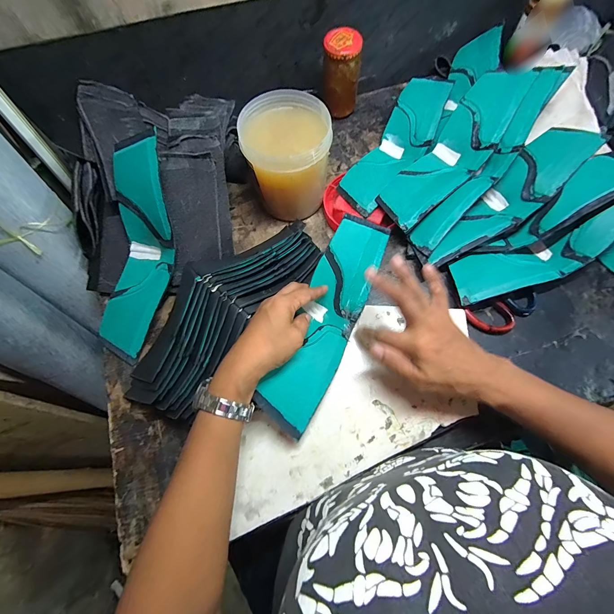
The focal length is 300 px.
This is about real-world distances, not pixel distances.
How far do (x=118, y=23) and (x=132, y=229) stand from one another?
299 mm

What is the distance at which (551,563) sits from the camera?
16.7 cm

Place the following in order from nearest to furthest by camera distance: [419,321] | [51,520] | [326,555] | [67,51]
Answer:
1. [326,555]
2. [419,321]
3. [67,51]
4. [51,520]

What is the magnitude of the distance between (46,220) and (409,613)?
536 millimetres

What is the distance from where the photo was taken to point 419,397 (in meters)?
0.351

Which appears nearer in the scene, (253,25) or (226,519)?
(226,519)

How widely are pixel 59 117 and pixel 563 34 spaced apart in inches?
35.32

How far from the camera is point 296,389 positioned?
32.7 cm

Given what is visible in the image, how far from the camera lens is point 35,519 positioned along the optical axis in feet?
2.234

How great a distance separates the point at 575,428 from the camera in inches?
11.00

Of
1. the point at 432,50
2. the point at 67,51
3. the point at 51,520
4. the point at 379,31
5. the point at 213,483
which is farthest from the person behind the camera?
the point at 51,520

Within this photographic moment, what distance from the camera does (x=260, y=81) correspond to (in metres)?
0.544

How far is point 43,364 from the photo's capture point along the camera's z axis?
0.461 metres

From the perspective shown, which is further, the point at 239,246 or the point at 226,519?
the point at 239,246

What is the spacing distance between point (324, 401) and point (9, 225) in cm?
44.0

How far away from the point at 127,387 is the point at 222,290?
0.607ft

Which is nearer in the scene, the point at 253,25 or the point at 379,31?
the point at 253,25

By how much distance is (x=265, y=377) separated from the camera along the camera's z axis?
0.318 meters

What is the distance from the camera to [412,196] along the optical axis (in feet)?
1.434

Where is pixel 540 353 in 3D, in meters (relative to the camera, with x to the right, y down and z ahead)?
(0.309, 0.062, 0.391)

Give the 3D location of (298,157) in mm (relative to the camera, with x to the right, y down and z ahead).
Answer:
(-11, -182, 359)

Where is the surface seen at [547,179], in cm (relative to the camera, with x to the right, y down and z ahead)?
(34.3, -18.1, 42.1)

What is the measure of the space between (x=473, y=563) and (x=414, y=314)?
0.647ft
